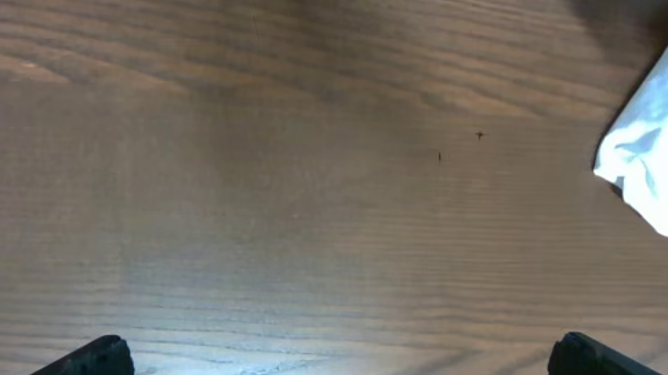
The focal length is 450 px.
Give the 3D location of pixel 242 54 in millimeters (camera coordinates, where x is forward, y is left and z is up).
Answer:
(315, 64, 92)

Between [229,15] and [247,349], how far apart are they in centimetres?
22.9

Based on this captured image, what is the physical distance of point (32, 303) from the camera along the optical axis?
0.274 metres

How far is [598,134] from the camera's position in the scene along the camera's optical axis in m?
0.366

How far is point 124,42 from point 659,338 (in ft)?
1.533

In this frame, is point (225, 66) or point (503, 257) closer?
point (225, 66)

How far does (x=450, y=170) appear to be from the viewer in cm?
33.7

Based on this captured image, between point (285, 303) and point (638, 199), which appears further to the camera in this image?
point (638, 199)

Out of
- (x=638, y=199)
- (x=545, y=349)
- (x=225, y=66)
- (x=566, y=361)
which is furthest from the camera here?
(x=638, y=199)

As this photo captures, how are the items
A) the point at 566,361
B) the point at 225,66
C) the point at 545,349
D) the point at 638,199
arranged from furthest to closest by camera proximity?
the point at 638,199, the point at 545,349, the point at 225,66, the point at 566,361

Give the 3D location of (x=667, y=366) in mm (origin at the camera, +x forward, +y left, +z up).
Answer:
(358, -276, -148)

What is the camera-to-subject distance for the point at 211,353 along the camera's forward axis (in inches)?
11.44

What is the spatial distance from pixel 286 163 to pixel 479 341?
193 mm

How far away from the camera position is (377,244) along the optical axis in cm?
32.0

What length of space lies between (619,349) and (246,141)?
335 mm

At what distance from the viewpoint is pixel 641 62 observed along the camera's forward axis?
1.254 feet

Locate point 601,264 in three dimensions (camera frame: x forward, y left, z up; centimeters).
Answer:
(35.5, -21.6, -6.2)

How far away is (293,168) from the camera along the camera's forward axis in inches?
12.36

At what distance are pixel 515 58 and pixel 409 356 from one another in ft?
0.806

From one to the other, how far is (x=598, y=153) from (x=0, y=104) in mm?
433

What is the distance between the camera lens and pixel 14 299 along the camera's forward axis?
27.2 cm

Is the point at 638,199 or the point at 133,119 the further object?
the point at 638,199

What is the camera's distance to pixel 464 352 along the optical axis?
325 mm
